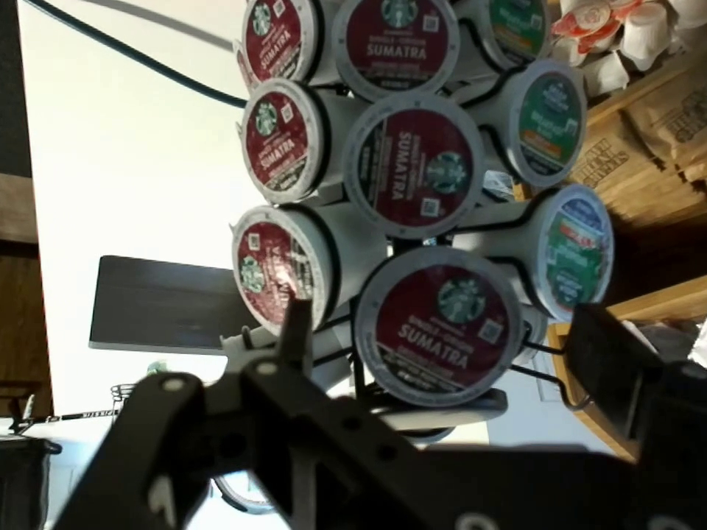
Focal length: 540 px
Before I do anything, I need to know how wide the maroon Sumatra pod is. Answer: 4.9 cm.
